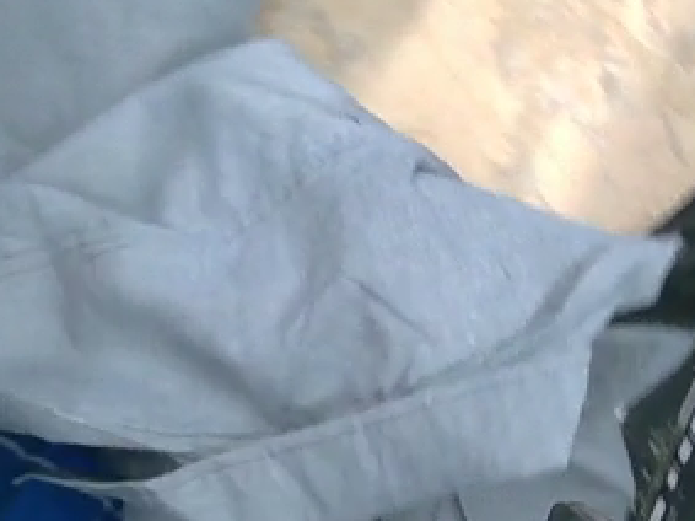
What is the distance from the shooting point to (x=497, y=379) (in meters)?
0.340

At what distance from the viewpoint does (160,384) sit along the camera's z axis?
40.1 cm

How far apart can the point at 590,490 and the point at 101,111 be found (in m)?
0.319

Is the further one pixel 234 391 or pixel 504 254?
pixel 234 391

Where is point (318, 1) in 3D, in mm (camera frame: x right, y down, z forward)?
(-18, -154, 596)

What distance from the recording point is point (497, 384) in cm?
34.1

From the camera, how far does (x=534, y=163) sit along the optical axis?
1.937 ft

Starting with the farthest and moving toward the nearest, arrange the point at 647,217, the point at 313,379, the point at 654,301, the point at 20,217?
the point at 647,217
the point at 20,217
the point at 313,379
the point at 654,301

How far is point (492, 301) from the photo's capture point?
0.335 metres

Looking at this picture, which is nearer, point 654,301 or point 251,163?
point 654,301

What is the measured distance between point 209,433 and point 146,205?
0.107 m

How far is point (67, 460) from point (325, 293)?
0.183m

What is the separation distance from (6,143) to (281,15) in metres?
0.182

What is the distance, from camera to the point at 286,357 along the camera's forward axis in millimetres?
386

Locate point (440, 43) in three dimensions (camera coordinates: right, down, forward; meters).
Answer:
(0.056, -0.131, 0.603)

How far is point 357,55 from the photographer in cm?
58.9

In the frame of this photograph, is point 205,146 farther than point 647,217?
No

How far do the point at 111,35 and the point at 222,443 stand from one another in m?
0.220

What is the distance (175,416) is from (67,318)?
6.8cm

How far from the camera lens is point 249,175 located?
40.8cm

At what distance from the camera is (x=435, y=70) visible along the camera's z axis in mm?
597

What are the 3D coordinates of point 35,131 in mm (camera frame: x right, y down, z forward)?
(-166, -68, 511)

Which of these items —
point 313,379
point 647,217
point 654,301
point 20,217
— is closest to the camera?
point 654,301
